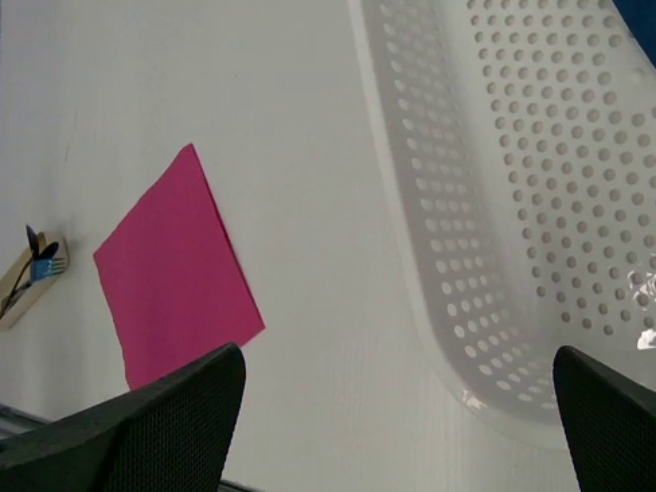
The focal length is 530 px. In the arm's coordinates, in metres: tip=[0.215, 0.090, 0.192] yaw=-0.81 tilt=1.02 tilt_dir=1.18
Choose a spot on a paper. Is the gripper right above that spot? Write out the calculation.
Paper: at (178, 296)
Going straight down, the gripper lands at: (573, 323)
Offset right in the picture: about -0.371 m
Offset up in the picture: about 0.014 m
Picture right, in the arm's axes = (cos(yaw), sin(yaw)) = (cos(-0.81), sin(-0.81)) = (0.689, -0.724)
Picture up, in the arm's axes = (-sin(yaw), cos(yaw)) = (0.724, 0.689)
Move = offset right * picture right + offset up * picture up = -0.371 * (0.689, -0.724) + 0.014 * (0.724, 0.689) = (-0.245, 0.278) m
Target = tip + move = (0.215, 0.090) + (-0.245, 0.278) = (-0.030, 0.368) m
Distance to move = sqrt((-0.245)^2 + 0.278^2) = 0.371 m
Lined up (within 0.02 m)? 0.371 >= 0.02, so no
